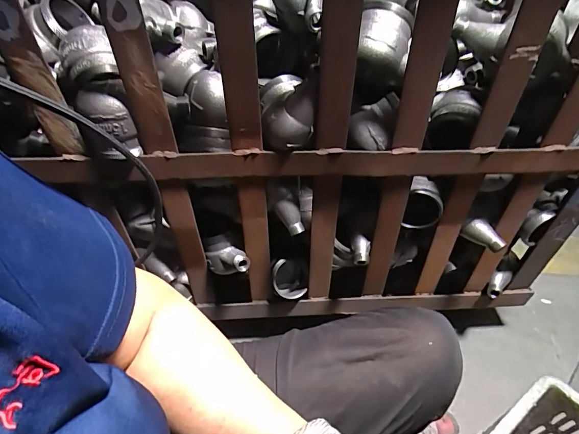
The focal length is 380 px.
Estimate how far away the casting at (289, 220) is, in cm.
57.1
